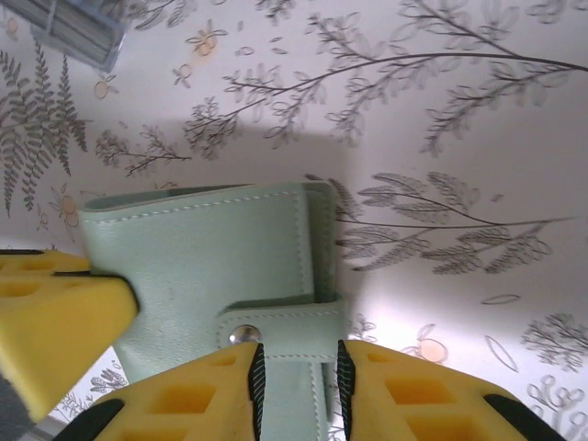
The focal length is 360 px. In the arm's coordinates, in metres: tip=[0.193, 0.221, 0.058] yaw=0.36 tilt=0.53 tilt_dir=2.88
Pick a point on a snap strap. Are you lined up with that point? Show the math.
Snap strap: at (294, 333)
Spot straight below the gripper: (341, 311)
Error right in the image: about -0.015 m
Error up in the image: about -0.007 m
Image right, in the arm's axes = (cos(yaw), sin(yaw)) = (cos(0.36), sin(0.36)) = (0.936, 0.352)
Image up, in the arm's axes = (-sin(yaw), cos(yaw)) = (-0.352, 0.936)
Move = error right * image right + error up * image up = -0.015 * (0.936, 0.352) + (-0.007) * (-0.352, 0.936) = (-0.012, -0.012) m
Target = tip + move = (0.193, 0.221) + (-0.012, -0.012) = (0.181, 0.209) m
Length of the move = sqrt((-0.012)^2 + (-0.012)^2) = 0.017 m
Lined up (within 0.02 m)? 0.017 < 0.02, so yes
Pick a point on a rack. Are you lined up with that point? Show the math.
Rack: at (69, 32)
Spot straight below the gripper: (341, 311)
Error right in the image: about -0.135 m
Error up in the image: about 0.115 m
Image right, in the arm's axes = (cos(yaw), sin(yaw)) = (cos(0.36), sin(0.36)) = (0.936, 0.352)
Image up, in the arm's axes = (-sin(yaw), cos(yaw)) = (-0.352, 0.936)
Move = error right * image right + error up * image up = -0.135 * (0.936, 0.352) + 0.115 * (-0.352, 0.936) = (-0.167, 0.060) m
Target = tip + move = (0.193, 0.221) + (-0.167, 0.060) = (0.026, 0.281) m
Length of the move = sqrt((-0.167)^2 + 0.060^2) = 0.177 m
Lined up (within 0.02 m)? 0.177 >= 0.02, so no
